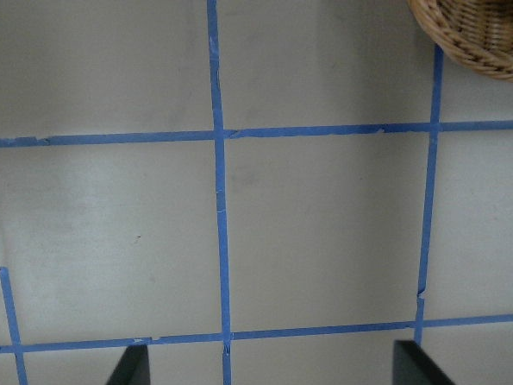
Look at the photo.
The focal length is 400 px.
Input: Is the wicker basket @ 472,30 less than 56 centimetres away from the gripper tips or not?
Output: yes
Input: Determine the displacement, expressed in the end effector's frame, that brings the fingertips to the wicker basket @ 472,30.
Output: right by 22.5 centimetres, then up by 21.5 centimetres, then forward by 26.4 centimetres
